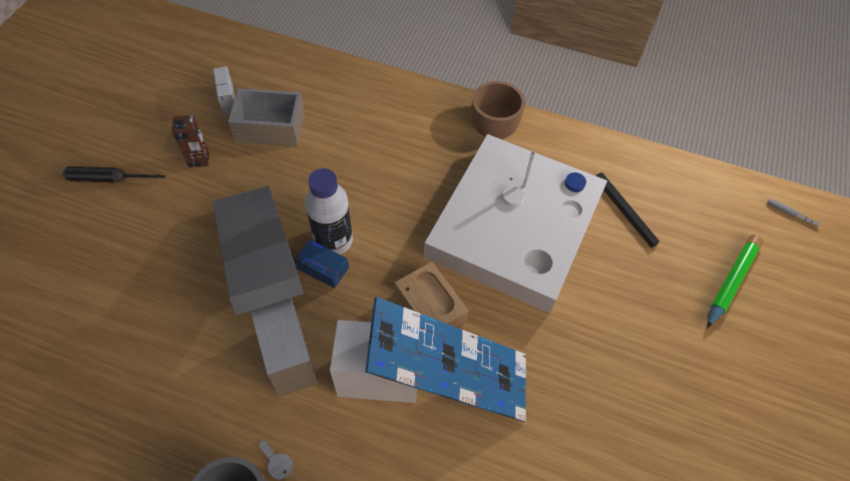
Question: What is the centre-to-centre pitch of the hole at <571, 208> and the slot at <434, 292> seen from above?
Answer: Around 20 centimeters.

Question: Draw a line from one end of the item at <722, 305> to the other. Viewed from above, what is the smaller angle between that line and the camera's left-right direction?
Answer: Around 54°.

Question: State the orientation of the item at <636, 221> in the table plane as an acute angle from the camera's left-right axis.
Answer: Around 62°.

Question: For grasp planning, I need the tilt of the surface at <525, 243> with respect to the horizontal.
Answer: Around 0°.

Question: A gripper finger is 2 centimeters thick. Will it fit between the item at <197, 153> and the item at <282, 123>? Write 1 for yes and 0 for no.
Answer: 1

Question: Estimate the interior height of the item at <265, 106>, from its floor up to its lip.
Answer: Around 4 centimeters.

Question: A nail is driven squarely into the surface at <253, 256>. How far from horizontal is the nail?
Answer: Around 67°.

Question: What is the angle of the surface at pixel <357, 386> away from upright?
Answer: Around 0°.

